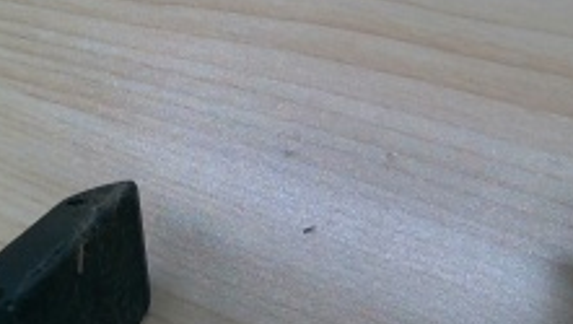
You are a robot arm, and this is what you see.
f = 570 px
Estimate the distance between the camera and the surface at (x=504, y=154). (Unit: cm) Format: JSON Answer: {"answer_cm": 11.2}
How far is the surface at (x=333, y=115) from me, looking through this camera in cm? Format: JSON Answer: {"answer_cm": 11.9}
How far off is the surface at (x=550, y=180) from whoever took this picture in cm? Format: JSON Answer: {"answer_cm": 10.8}
How far back from the lens is the surface at (x=286, y=283) in cm? Format: JSON Answer: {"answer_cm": 10.1}
Estimate the camera's range to the surface at (x=265, y=304). (Unit: cm) Format: JSON Answer: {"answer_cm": 10.0}
Depth of the surface at (x=506, y=309) from the viewer in cm? Format: JSON Answer: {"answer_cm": 9.6}
what is distance of the surface at (x=496, y=164) to the camera
(Unit: cm) Format: JSON Answer: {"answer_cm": 11.1}
